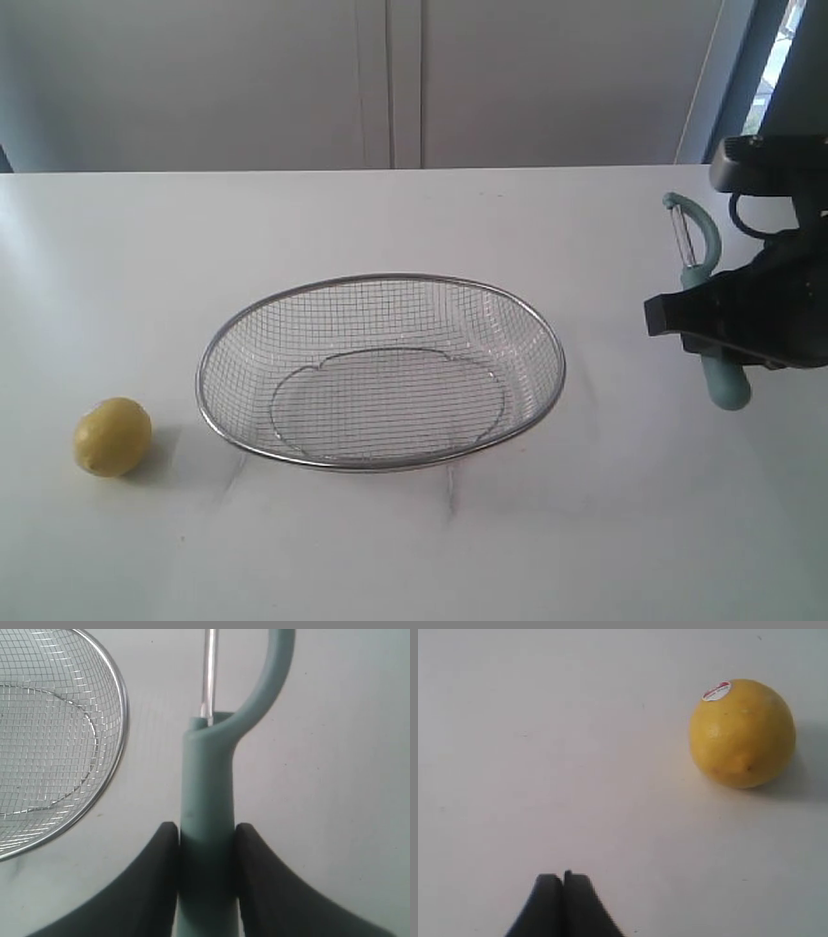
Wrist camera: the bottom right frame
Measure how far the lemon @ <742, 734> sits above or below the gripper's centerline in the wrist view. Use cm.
up by 1.4
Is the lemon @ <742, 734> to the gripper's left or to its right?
right
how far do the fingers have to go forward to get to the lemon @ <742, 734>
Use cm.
12.8
